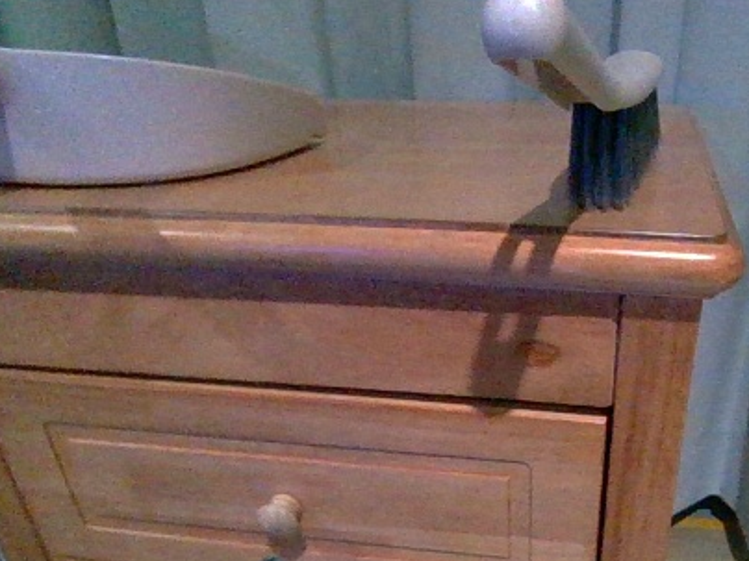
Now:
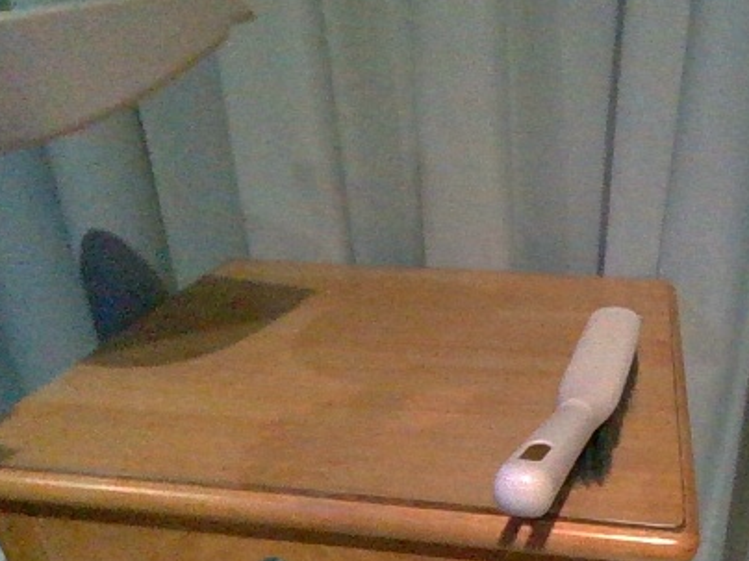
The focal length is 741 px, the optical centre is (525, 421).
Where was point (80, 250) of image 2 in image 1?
hidden
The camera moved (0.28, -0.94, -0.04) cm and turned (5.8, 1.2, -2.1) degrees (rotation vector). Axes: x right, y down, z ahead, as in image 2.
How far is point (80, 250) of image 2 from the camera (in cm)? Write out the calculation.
Same point in image 1: hidden, so can't triangulate
Depth ≈ 79.6 cm
